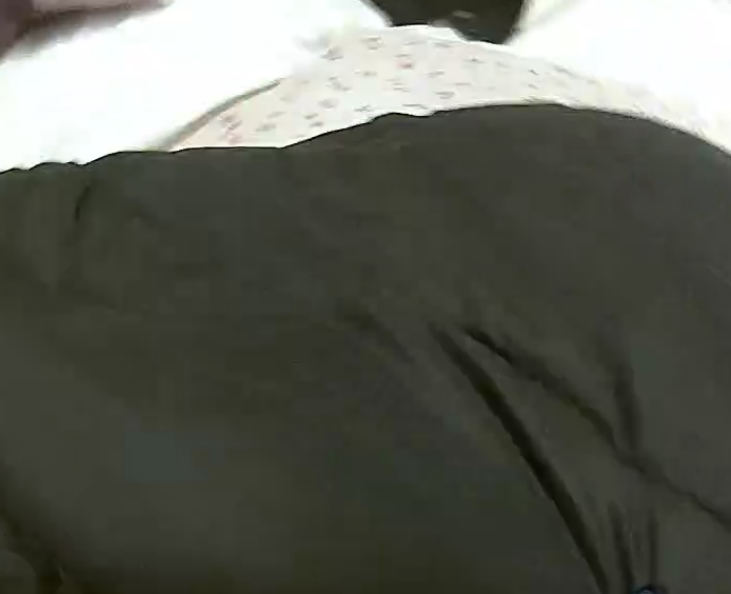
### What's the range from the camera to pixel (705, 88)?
About 0.587 m from the camera.

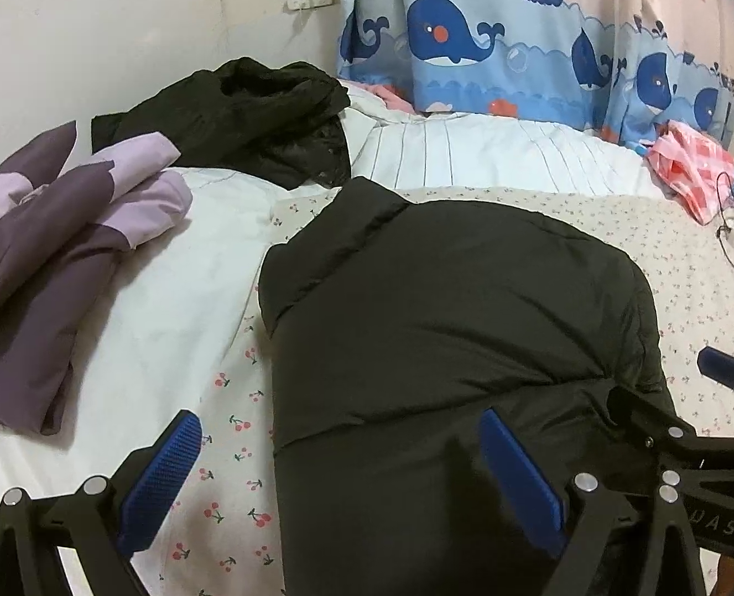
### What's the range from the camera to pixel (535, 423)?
About 0.127 m from the camera.

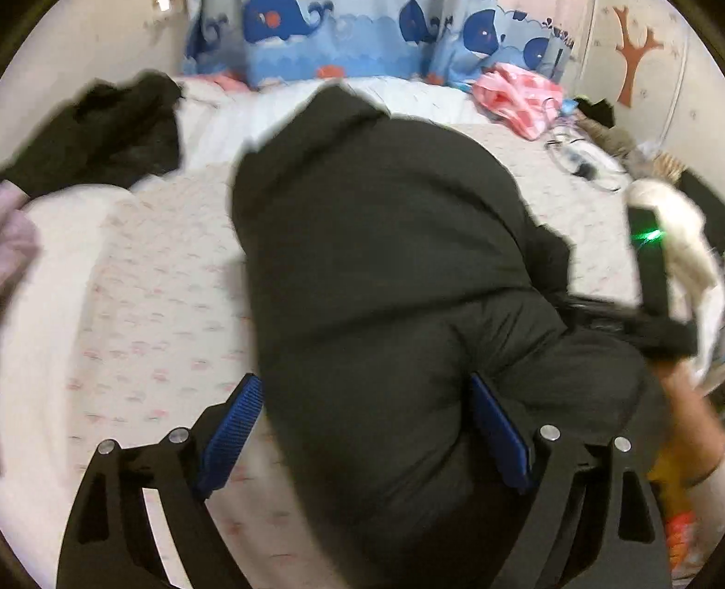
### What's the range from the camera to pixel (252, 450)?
About 0.190 m from the camera.

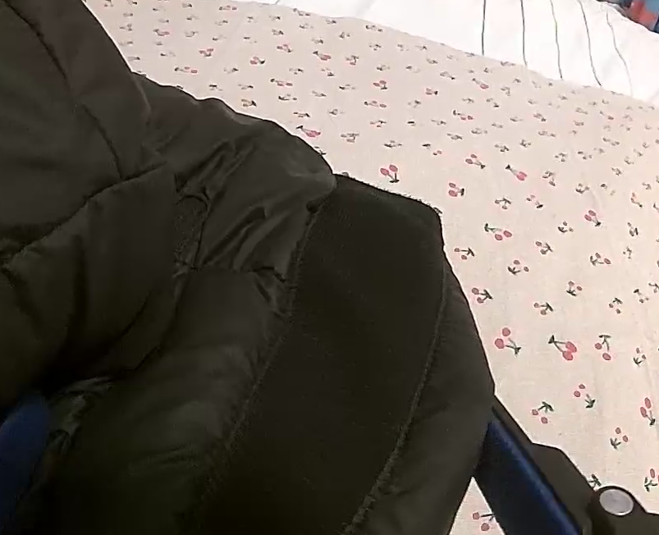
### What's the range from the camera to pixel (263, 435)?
About 0.100 m from the camera.

